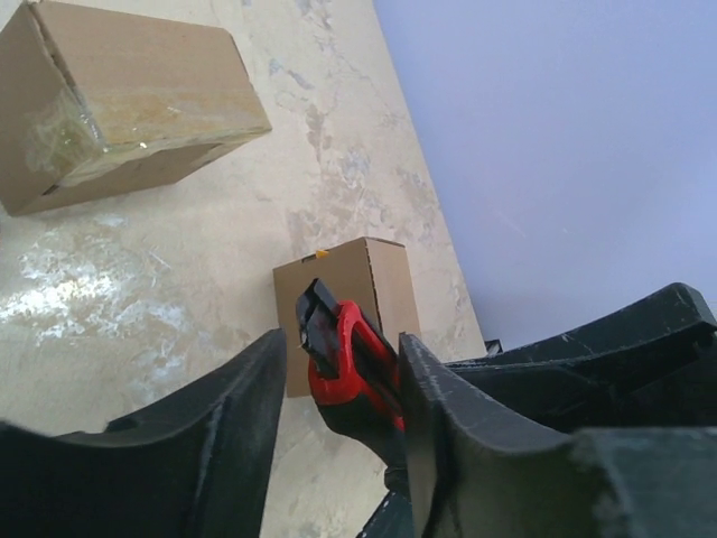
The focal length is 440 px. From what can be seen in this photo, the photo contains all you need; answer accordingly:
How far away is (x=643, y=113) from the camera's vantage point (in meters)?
0.604

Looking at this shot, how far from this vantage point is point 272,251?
1.272 ft

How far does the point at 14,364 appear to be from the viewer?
0.714ft

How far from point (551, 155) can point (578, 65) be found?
129mm

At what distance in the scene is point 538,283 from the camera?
721 mm

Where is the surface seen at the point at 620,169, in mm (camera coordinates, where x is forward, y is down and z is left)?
(632, -150, -371)

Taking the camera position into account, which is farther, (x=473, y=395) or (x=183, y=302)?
(x=183, y=302)

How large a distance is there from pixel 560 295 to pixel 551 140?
246mm

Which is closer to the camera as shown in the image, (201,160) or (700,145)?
(201,160)

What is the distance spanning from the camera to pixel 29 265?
0.766 ft

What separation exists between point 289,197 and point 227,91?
0.184 meters

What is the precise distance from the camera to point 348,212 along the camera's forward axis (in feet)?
1.657

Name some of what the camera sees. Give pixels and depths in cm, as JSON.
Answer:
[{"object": "express box", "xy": [123, 102], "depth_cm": 18.9}, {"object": "smaller carton", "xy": [392, 289], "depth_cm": 33.8}]

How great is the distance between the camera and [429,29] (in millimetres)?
724

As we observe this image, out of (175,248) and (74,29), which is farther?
(175,248)

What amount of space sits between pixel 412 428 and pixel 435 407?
0.017m

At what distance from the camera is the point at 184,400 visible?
0.087 m

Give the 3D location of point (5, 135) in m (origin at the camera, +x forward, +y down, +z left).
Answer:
(0.204, -0.065, 0.170)
